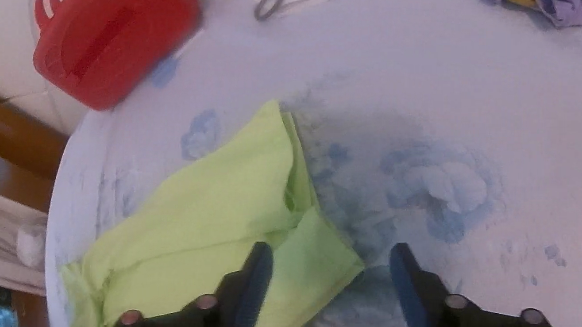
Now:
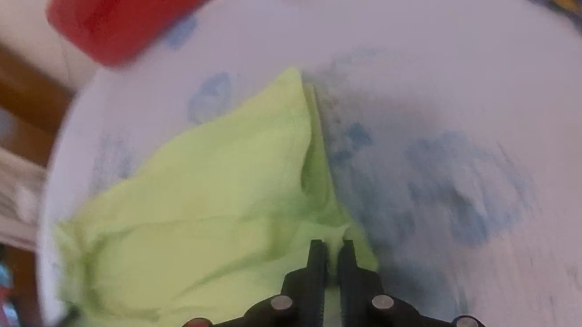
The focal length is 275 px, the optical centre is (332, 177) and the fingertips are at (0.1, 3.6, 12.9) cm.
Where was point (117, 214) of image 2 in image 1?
[123, 250]
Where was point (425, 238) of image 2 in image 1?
[406, 240]
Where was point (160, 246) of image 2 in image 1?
[171, 273]
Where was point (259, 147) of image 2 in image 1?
[251, 175]
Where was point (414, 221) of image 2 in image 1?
[395, 226]
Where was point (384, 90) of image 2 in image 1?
[356, 111]
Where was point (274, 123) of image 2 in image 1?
[260, 152]
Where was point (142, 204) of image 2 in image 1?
[148, 238]
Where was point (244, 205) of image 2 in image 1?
[240, 228]
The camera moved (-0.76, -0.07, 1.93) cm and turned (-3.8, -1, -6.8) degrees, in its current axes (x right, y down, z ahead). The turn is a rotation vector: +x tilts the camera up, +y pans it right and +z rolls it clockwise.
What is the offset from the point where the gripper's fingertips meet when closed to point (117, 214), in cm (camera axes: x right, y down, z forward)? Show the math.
In image 1: (123, 250)
Lens distortion: too large to triangulate
Depth by eye ≈ 22.6 cm
Right of the camera ≈ -23.2 cm
Down from the camera ≈ 4.0 cm
From the fingertips = (right, down, depth) - fingertips = (-23.2, 4.0, 22.6) - (0.1, 3.6, 12.9) = (-23.3, 0.4, 9.7) cm
Would closing now pinch that exact spot? no
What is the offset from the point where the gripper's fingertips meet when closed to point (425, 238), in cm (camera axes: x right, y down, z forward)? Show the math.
In image 1: (406, 240)
Lens distortion: too large to triangulate
Depth by eye ≈ 15.1 cm
Right of the camera ≈ 5.4 cm
Down from the camera ≈ 3.6 cm
From the fingertips = (right, down, depth) - fingertips = (5.4, 3.6, 15.1) - (0.1, 3.6, 12.9) = (5.3, 0.0, 2.2) cm
Would closing now pinch that exact spot? no
